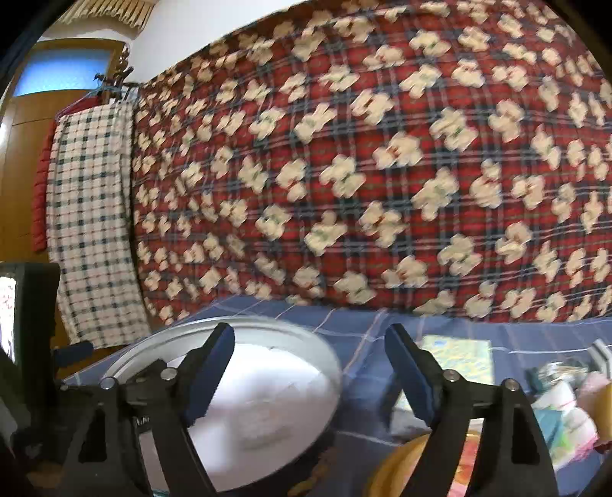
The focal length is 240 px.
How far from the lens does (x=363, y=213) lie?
38.0cm

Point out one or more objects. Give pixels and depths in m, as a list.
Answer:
- basin [267, 325]: 0.321 m

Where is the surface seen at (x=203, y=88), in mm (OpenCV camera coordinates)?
(-294, -490, 470)

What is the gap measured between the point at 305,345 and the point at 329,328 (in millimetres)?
127

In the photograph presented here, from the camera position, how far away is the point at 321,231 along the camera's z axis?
424 mm

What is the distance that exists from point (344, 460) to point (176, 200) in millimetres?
759

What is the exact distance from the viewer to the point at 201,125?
1.570 ft

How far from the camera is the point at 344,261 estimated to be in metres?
0.42

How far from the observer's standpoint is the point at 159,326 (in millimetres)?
751

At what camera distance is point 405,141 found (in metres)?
0.32

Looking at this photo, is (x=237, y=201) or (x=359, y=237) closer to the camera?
(x=359, y=237)

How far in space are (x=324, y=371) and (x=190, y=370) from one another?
209 mm

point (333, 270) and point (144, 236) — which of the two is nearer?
point (333, 270)

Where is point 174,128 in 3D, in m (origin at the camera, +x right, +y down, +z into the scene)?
(-0.396, -0.401, 0.527)

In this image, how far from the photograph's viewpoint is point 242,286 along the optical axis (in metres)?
0.59

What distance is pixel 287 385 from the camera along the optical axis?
0.26m

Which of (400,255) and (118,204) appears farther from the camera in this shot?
(118,204)

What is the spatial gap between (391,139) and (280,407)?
1.333ft
